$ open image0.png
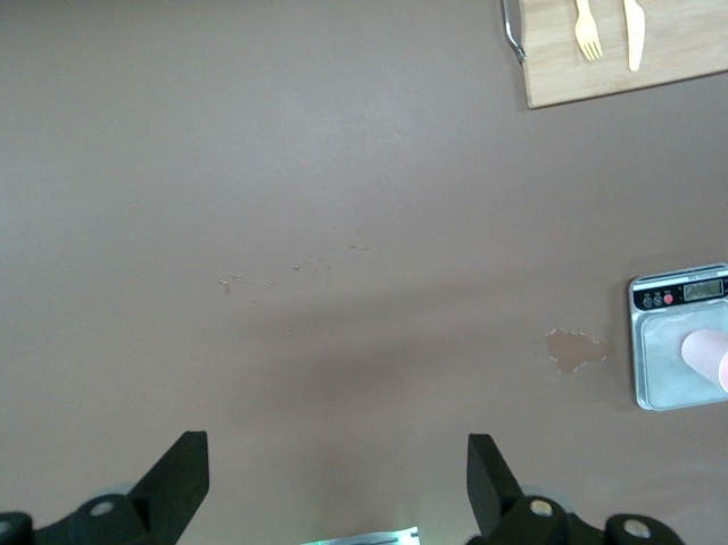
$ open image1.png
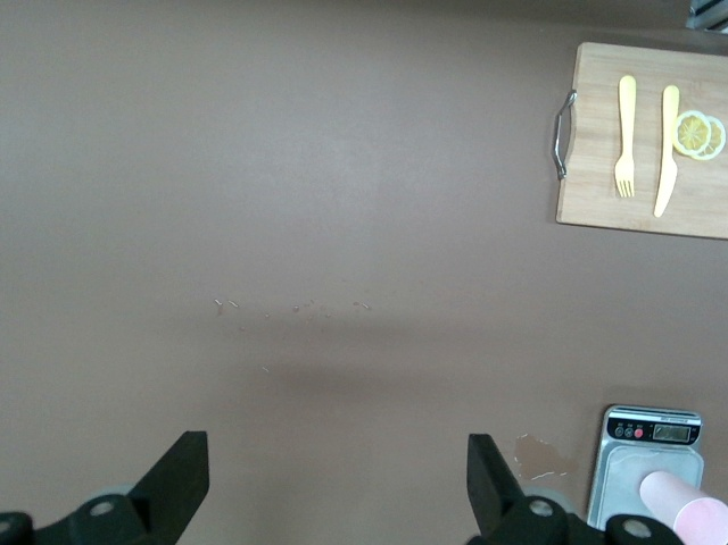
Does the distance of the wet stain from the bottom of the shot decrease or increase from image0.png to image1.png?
Decrease.
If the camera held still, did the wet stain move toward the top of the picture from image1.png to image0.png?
Yes.
